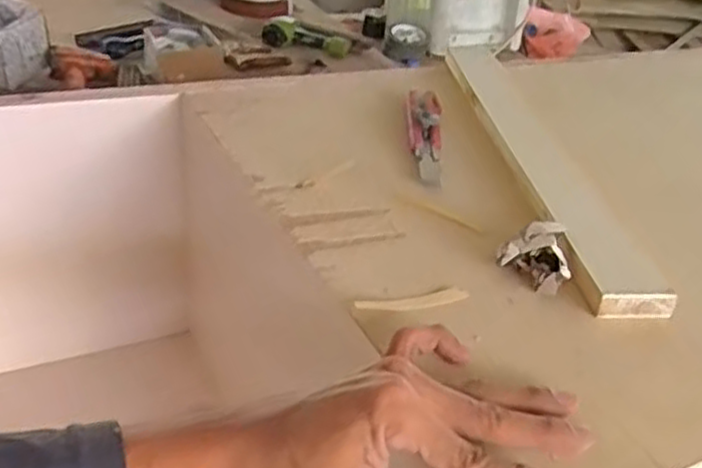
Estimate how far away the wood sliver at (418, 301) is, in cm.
46.9
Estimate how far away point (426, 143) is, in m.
0.651
